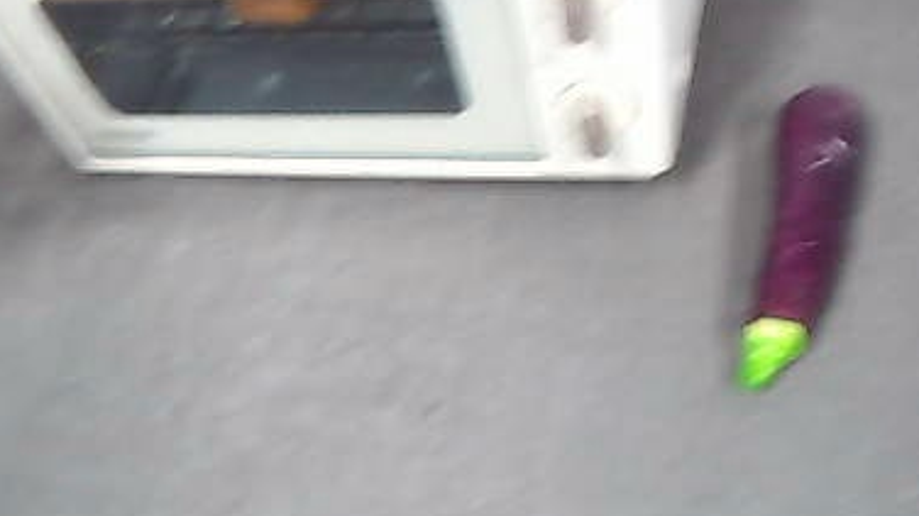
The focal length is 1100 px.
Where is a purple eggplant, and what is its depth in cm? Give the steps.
Pixel: (822, 118)
Endpoints: (772, 234), (844, 247)
Apparent span = sqrt((844 - 772)^2 + (247 - 234)^2) = 73 px
Physical span ≈ 3.5 cm
Distance from the camera = focal length * physical span / apparent span = 1100 * 3.5 / 73 = 52.7 cm
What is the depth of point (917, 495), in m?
0.487
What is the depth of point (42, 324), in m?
0.671
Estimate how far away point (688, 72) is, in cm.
64.7
